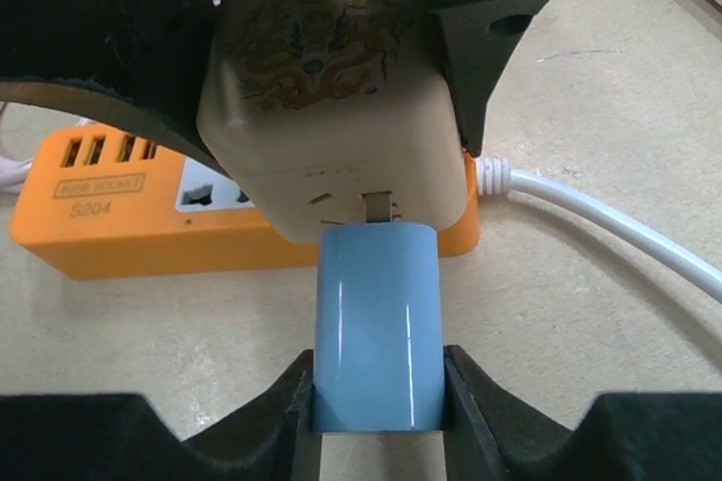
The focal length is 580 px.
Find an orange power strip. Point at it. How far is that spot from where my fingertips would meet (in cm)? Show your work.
Where the fingertips would meet: pixel (386, 279), depth ~ 14.8 cm
Orange power strip: pixel (127, 212), depth ~ 17.8 cm
Ahead = object depth - fingertip depth = 17.8 - 14.8 = 3.0 cm
Right of the fingertips ~ -8.1 cm
Down from the fingertips ~ -1.5 cm
Straight-line distance = sqrt(ahead**2 + right**2 + down**2) = sqrt(3.0**2 + (-8.1)**2 + (-1.5)**2) = 8.8 cm
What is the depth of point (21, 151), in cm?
23.4
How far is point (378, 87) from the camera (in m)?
0.103
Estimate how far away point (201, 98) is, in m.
0.111
